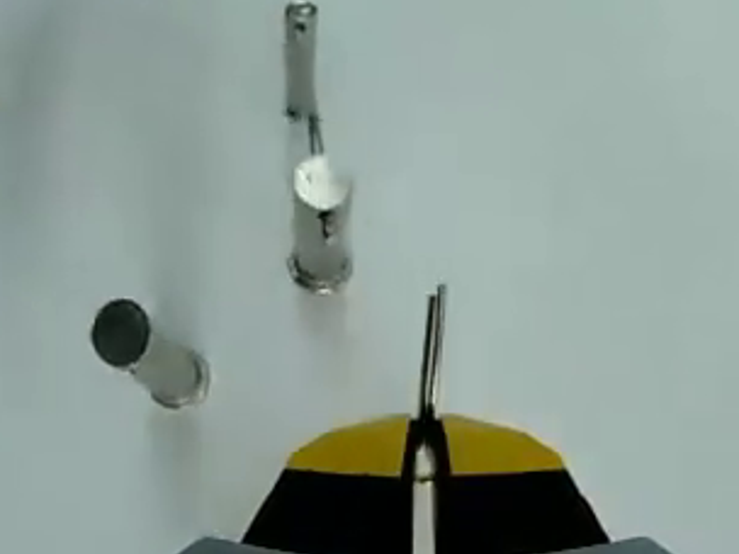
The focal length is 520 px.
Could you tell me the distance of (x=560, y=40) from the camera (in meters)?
0.286

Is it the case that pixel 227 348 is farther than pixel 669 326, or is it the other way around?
pixel 669 326

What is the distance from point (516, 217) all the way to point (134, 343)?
0.571ft

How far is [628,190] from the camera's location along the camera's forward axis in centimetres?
24.6

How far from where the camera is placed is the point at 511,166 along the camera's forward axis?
0.798 feet

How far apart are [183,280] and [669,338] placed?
8.72 inches

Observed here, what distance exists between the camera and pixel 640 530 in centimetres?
18.1

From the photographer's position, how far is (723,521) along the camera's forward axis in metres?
0.183

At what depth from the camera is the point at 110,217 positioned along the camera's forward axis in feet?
0.692

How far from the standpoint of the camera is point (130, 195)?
21.6 cm

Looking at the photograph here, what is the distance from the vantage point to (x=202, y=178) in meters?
0.223

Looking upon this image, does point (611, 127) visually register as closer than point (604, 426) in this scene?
No

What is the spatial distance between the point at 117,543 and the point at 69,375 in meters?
0.070

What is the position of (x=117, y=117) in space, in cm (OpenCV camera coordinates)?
(-12.9, -7.6, 23.0)

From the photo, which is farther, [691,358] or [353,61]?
[353,61]

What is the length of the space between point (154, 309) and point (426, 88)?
6.85 inches

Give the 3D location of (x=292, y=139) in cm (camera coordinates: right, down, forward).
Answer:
(-3.7, -6.4, 23.6)
